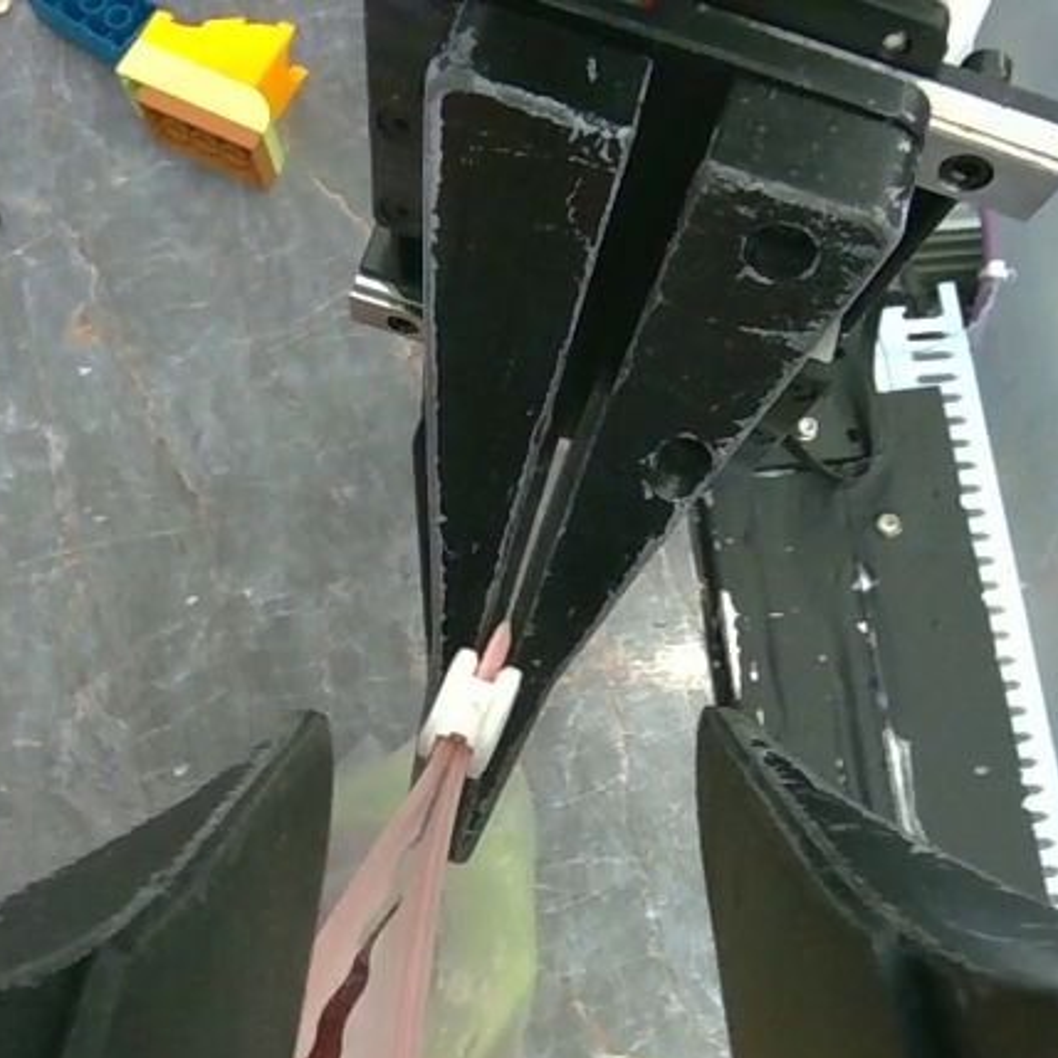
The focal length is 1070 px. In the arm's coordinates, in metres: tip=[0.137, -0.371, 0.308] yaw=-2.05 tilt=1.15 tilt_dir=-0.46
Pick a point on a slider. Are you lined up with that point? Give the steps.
Slider: at (475, 708)
Going straight down, the gripper lands at: (510, 732)
Gap right in the image ≈ -0.005 m
Gap up in the image ≈ 0.003 m
Image right, in the arm's axes = (cos(yaw), sin(yaw)) = (cos(-2.05), sin(-2.05)) = (-0.461, -0.887)
Image up, in the arm's axes = (-sin(yaw), cos(yaw)) = (0.887, -0.461)
Move = gap right × image right + gap up × image up = -0.005 × (-0.461, -0.887) + 0.003 × (0.887, -0.461) = (0.005, 0.003) m
Target = tip + move = (0.137, -0.371) + (0.005, 0.003) = (0.142, -0.368) m
Distance to move = √(0.005² + 0.003²) = 0.006 m
Lined up (within 0.02 m)? 0.006 < 0.02, so yes
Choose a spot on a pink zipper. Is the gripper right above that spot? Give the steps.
Pink zipper: at (394, 938)
Going straight down, the gripper lands at: (510, 732)
Gap right in the image ≈ -0.016 m
Gap up in the image ≈ -0.028 m
Image right, in the arm's axes = (cos(yaw), sin(yaw)) = (cos(-2.05), sin(-2.05)) = (-0.461, -0.887)
Image up, in the arm's axes = (-sin(yaw), cos(yaw)) = (0.887, -0.461)
Move = gap right × image right + gap up × image up = -0.016 × (-0.461, -0.887) + (-0.028) × (0.887, -0.461) = (-0.017, 0.027) m
Target = tip + move = (0.137, -0.371) + (-0.017, 0.027) = (0.120, -0.344) m
Distance to move = √((-0.017)² + 0.027²) = 0.032 m
Lined up (within 0.02 m)? 0.032 ≥ 0.02, so no
